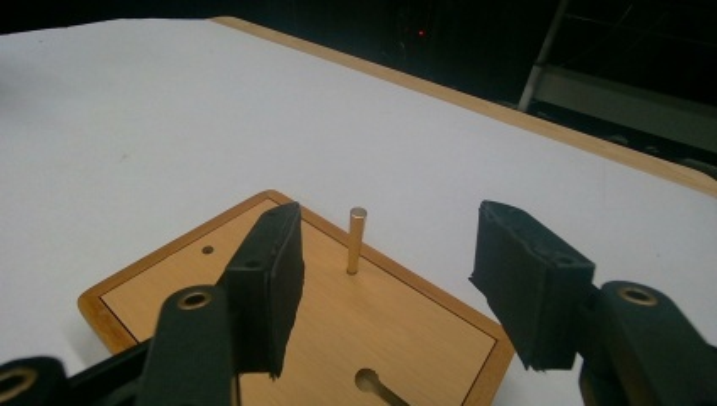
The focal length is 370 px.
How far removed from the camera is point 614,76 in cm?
142.7

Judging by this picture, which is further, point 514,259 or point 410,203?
point 410,203

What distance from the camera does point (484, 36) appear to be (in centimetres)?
154.0

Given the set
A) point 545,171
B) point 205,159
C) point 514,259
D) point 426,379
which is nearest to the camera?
point 514,259

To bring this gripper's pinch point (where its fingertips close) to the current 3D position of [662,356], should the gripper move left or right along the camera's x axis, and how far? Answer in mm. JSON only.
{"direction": "right", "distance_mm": 34}

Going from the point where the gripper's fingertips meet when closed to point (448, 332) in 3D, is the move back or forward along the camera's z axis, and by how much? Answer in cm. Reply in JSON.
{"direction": "forward", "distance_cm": 6.1}

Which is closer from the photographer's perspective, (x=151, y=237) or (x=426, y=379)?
(x=426, y=379)

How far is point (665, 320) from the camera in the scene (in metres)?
0.058

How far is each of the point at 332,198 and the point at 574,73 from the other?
1575 mm

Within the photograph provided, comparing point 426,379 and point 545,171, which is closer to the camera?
point 426,379

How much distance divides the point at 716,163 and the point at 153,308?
71.91 inches

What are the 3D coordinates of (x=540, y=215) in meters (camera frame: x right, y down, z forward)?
(0.140, 0.010, 0.282)

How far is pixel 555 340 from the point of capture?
0.238ft

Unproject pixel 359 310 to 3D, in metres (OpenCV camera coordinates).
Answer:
(0.001, 0.053, 0.180)

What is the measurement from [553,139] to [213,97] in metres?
0.374

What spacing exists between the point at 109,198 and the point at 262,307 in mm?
244

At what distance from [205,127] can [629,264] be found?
35.9cm

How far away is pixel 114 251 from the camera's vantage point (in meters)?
0.219

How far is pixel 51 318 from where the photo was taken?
0.182m

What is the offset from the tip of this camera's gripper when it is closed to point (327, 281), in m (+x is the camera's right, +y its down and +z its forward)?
(-0.025, 0.035, 0.080)

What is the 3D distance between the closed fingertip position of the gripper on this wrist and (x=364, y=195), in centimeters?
17.1

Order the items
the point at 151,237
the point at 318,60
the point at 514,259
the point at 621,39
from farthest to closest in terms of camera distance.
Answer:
the point at 621,39 > the point at 318,60 > the point at 151,237 > the point at 514,259

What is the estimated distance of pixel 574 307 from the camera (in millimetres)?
70

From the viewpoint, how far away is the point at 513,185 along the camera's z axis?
31.3cm

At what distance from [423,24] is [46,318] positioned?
1.695 meters

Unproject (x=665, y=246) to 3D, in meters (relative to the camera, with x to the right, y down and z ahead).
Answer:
(0.226, 0.032, 0.268)

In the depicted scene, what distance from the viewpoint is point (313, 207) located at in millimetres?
267
